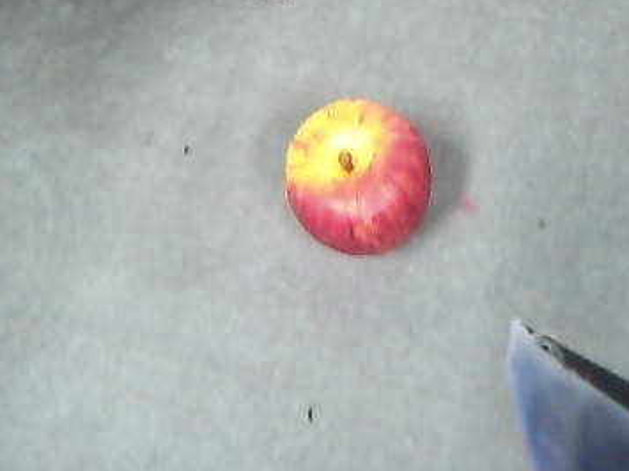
farther object (point 279,413 | point 153,172): Point 153,172.
depth reading for point 146,259: 42.7 cm.
point 456,18 or point 176,386 in front: Point 176,386.
point 472,254 camera depth: 40.9 cm.
measured depth of point 495,105: 44.1 cm.
